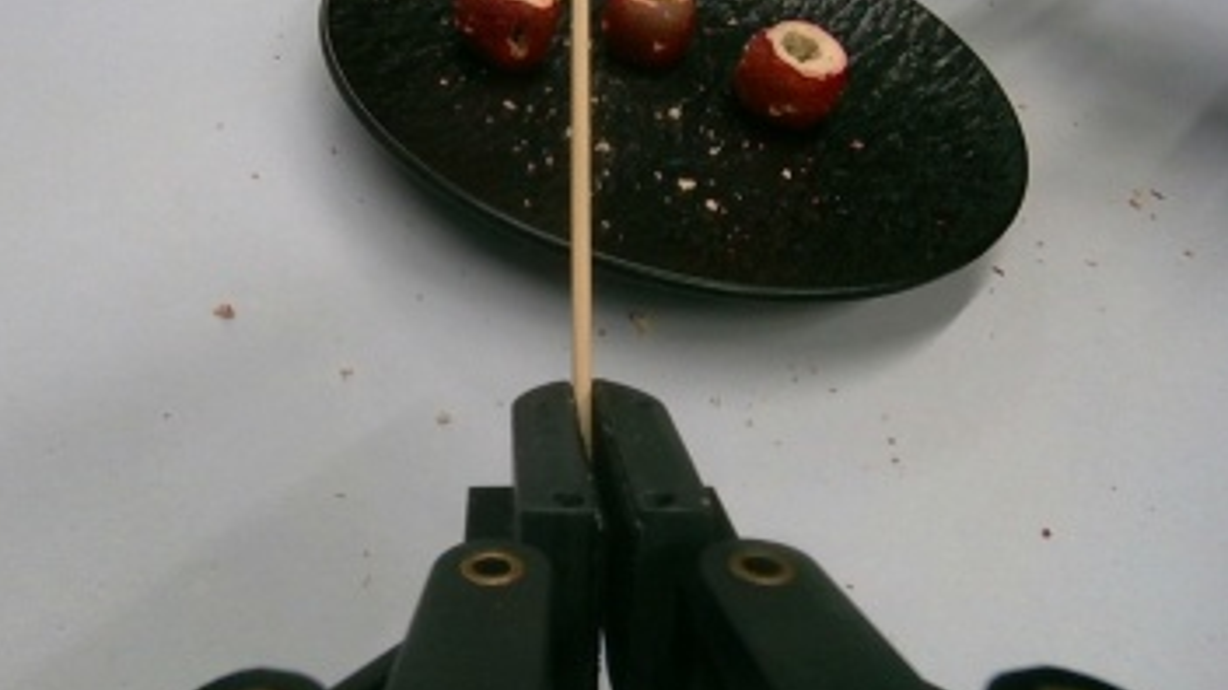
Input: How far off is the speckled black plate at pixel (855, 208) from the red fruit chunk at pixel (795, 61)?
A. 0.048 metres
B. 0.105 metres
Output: A.
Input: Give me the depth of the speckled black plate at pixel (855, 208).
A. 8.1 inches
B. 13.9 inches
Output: A.
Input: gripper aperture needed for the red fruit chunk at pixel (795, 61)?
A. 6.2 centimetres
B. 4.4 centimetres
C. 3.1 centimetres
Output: C.
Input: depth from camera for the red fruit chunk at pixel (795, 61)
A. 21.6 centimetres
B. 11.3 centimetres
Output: A.
